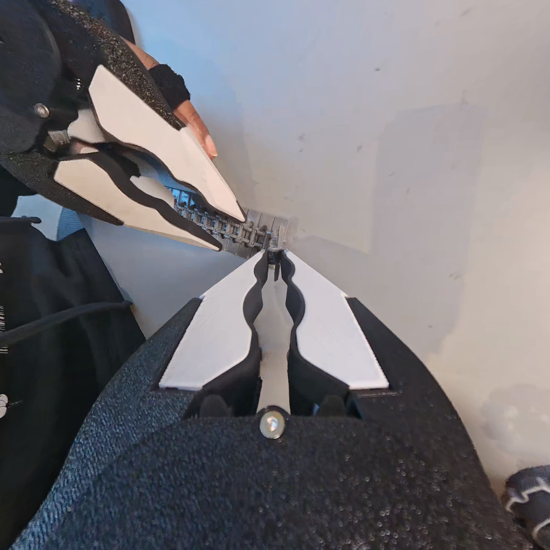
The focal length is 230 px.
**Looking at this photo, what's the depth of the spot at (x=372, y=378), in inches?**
2.6

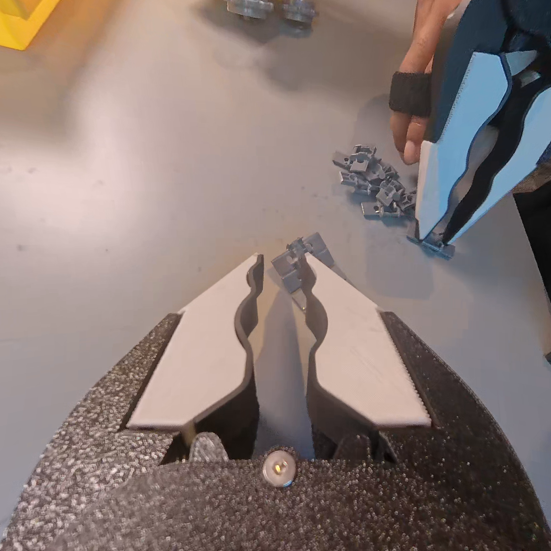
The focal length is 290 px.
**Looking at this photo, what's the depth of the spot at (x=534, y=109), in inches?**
5.9

